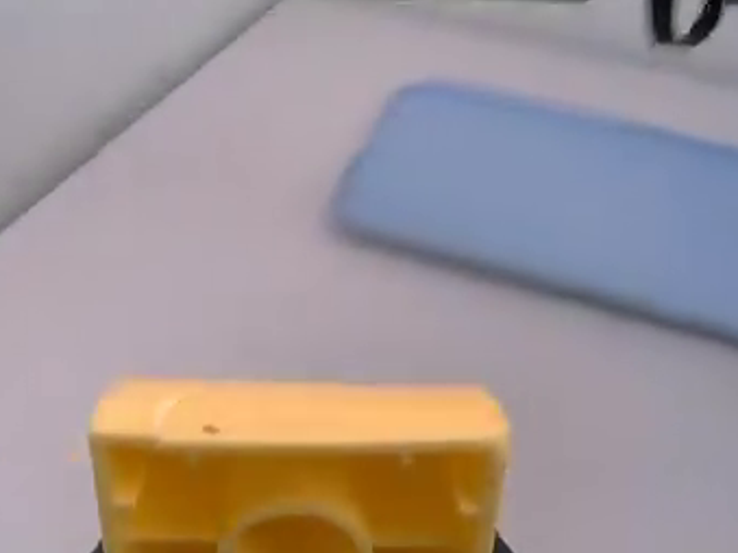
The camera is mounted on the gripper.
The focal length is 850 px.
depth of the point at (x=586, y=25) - 90.8 cm.
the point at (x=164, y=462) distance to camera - 6.5 cm.
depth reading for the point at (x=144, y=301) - 49.4 cm.
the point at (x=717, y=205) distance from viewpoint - 67.5 cm.
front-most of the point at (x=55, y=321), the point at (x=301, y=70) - The point at (x=55, y=321).
